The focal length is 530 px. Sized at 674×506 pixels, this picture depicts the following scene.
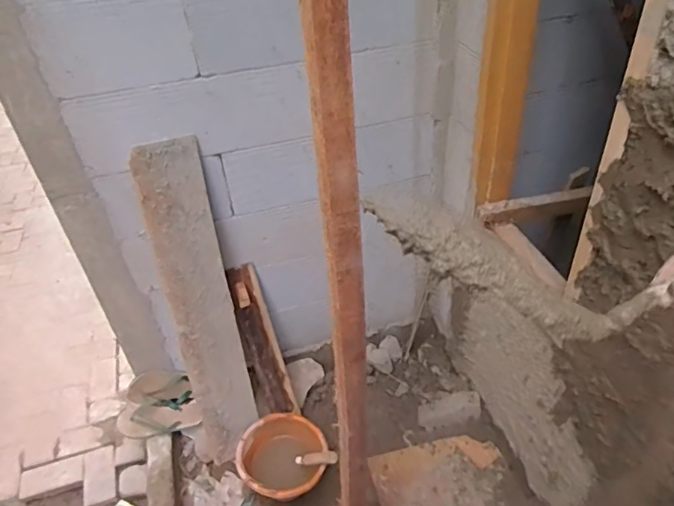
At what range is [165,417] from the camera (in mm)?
1745

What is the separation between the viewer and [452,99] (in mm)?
1489

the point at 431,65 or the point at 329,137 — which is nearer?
the point at 329,137

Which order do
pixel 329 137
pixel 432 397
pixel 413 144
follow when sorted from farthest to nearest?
pixel 432 397 → pixel 413 144 → pixel 329 137

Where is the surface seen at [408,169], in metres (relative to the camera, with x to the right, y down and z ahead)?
(0.215, -0.249, 1.588)

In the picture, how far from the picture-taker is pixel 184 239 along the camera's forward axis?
4.594 feet

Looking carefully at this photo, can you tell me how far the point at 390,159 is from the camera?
61.13 inches

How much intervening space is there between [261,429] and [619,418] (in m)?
0.992

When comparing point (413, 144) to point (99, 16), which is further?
point (413, 144)

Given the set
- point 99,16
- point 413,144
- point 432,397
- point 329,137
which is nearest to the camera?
point 329,137

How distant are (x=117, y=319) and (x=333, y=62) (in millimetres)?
1298

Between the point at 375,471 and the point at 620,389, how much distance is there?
768 millimetres

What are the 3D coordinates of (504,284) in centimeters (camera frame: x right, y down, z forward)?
(8.7, 1.7, 27.7)

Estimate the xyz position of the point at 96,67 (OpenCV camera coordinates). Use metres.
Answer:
(-0.534, -0.411, 1.179)

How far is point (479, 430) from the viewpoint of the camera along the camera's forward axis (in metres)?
1.730

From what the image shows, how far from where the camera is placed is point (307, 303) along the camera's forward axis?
1.838 metres

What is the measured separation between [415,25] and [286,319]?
3.328ft

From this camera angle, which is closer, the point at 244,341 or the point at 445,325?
the point at 244,341

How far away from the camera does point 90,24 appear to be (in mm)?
1127

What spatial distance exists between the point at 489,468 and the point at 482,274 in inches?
57.27

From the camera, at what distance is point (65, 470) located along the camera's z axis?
1858mm

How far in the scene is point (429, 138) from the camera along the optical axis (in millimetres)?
1551

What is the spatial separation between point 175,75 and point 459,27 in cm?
72.3
